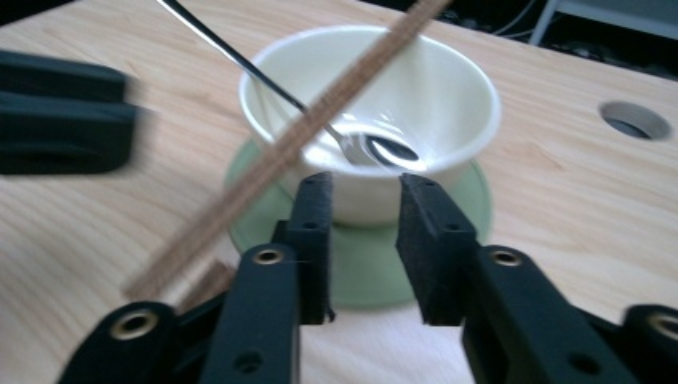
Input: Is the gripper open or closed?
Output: The gripper is open.
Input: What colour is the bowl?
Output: The bowl is white.
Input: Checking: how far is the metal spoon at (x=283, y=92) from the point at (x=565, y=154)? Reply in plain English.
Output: Measured in 3D, the distance from the metal spoon at (x=283, y=92) to the point at (x=565, y=154) is 199 mm.
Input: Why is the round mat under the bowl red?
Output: It's green, not red.
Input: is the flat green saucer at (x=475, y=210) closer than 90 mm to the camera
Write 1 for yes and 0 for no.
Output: 0
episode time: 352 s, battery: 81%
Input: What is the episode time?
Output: 352 s
